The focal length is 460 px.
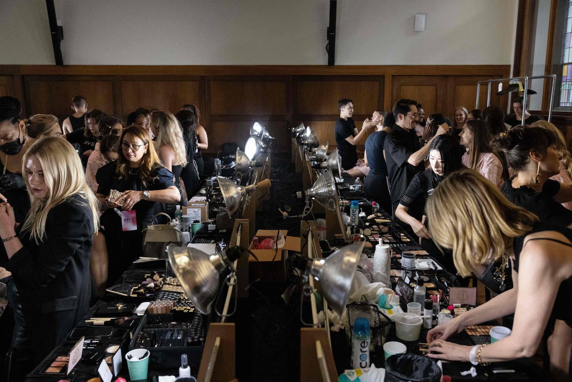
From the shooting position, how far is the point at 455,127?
8.30 meters

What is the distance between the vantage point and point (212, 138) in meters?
9.31

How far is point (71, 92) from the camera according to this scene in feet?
29.8

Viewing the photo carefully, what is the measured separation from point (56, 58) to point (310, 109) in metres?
4.90

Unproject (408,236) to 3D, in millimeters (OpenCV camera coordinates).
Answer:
(968, 357, 3660)

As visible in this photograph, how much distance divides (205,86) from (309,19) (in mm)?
2361

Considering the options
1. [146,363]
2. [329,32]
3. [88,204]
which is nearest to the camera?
[146,363]

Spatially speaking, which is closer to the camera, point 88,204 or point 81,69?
point 88,204

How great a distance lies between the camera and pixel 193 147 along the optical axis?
605cm

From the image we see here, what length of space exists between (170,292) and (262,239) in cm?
77

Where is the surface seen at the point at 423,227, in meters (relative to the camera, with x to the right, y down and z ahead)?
(0.99, 0.26, 3.34)

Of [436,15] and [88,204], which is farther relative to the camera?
[436,15]

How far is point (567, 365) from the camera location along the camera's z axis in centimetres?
192

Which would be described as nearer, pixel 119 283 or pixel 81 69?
pixel 119 283

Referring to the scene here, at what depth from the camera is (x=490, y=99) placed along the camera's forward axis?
8875mm

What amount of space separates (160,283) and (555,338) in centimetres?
205

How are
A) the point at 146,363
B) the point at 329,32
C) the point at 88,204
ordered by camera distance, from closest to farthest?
1. the point at 146,363
2. the point at 88,204
3. the point at 329,32

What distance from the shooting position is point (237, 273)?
2.57 metres

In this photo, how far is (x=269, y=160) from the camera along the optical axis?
20.2 feet

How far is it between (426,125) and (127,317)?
446cm

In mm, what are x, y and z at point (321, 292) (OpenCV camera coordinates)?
(164, 473, 2156)

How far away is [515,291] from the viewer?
2.00 m

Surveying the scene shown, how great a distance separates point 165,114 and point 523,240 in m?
3.75
